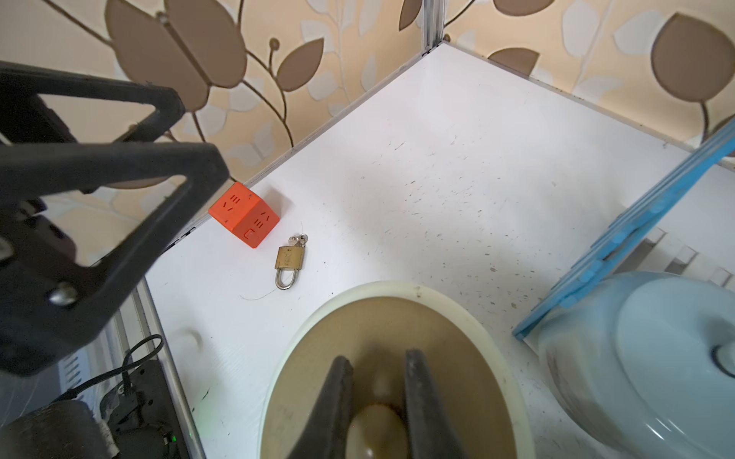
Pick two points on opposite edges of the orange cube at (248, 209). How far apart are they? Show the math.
True size ~ 5.9 cm
Edges: (230, 231), (259, 197)
Size in pixels = sqrt((259 - 230)**2 + (231 - 197)**2) = 45 px
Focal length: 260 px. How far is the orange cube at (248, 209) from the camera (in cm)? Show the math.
Depth = focal length * true size / size in pixels = 260 * 5.9 / 45 = 34.1 cm
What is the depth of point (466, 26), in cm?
49.2
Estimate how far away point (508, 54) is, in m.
0.460
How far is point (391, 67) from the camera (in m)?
0.573
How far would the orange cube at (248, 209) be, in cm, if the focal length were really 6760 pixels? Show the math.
Depth = focal length * true size / size in pixels = 6760 * 5.9 / 45 = 886.3 cm
